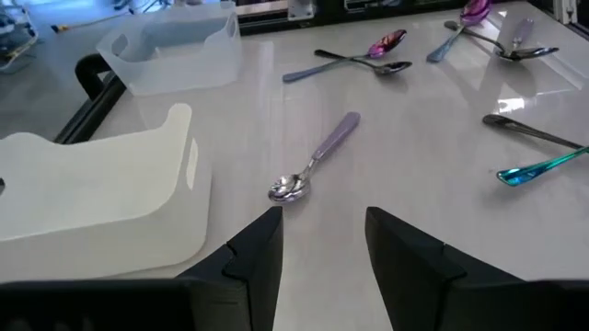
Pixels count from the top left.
<question>what depth is the spot at (487, 131) at
Tell me briefly.</question>
<answer>Estimated at 33.0 centimetres.</answer>
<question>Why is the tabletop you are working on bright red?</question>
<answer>The tabletop isn't red; it is a pale white or light grey.</answer>
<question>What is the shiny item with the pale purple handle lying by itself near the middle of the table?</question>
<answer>It is a spoon.</answer>
<question>Can you measure the silver spoon at (313, 165) to the spot at (17, 105)? Tell me briefly.</question>
<answer>Around 306.0 centimetres, point to point.</answer>
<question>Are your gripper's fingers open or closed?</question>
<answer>Your gripper's fingers are open, with a gap between them.</answer>
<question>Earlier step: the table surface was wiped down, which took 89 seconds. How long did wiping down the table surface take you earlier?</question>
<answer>Wiping down the table surface took 89 seconds.</answer>
